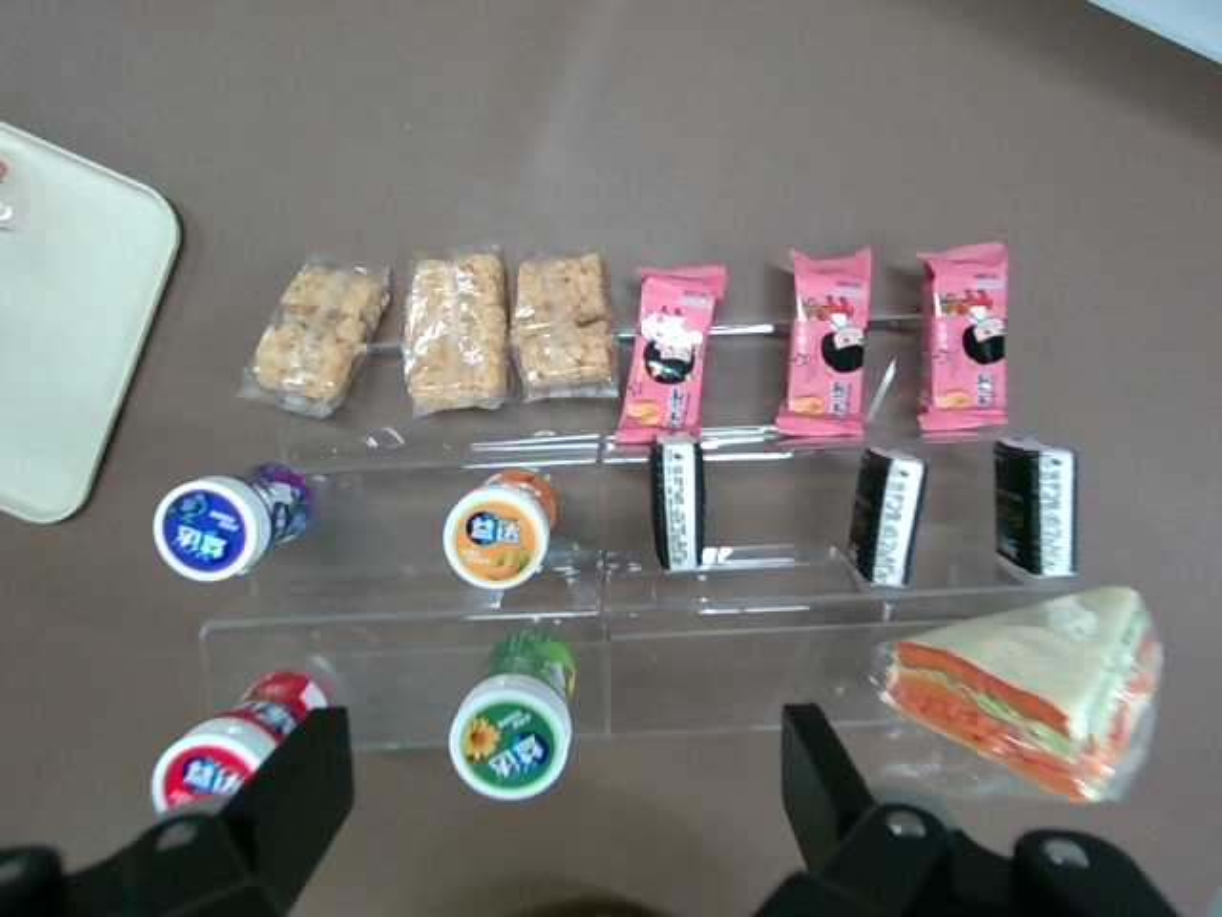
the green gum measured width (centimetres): 5
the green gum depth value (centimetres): 34
